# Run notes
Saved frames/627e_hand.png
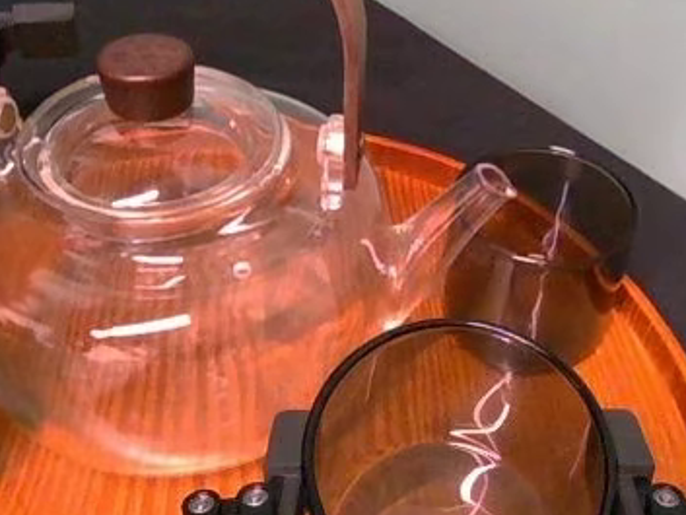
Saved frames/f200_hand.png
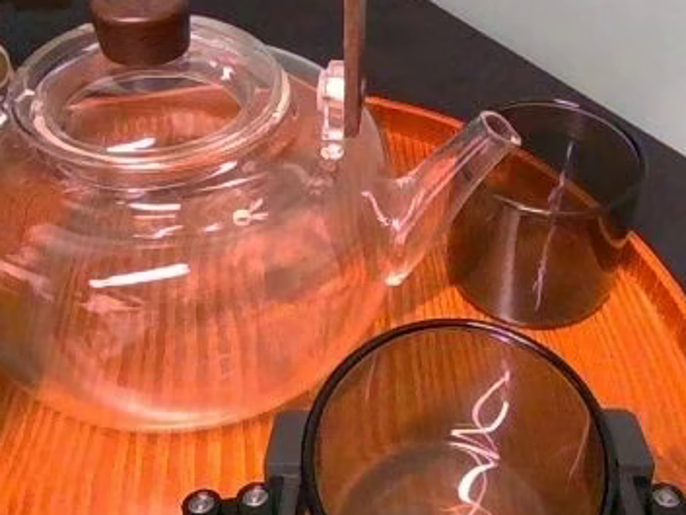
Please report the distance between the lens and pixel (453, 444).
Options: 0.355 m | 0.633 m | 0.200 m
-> 0.200 m
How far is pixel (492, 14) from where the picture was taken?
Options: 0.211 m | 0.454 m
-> 0.454 m
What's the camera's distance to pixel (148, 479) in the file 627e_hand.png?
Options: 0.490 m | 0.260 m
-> 0.260 m
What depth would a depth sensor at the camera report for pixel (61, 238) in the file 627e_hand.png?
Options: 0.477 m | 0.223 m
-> 0.223 m
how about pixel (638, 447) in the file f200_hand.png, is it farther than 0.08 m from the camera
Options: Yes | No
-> Yes
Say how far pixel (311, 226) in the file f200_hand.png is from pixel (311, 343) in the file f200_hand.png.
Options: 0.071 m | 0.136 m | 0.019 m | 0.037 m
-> 0.037 m
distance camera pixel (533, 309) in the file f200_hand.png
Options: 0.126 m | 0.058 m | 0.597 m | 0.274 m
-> 0.274 m
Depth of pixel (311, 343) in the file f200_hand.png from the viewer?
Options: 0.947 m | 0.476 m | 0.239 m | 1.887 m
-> 0.239 m
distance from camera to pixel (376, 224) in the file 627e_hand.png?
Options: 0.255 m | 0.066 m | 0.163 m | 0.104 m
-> 0.255 m
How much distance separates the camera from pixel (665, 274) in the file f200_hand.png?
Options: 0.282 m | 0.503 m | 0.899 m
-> 0.282 m
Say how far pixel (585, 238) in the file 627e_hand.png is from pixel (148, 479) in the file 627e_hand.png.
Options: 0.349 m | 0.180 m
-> 0.180 m
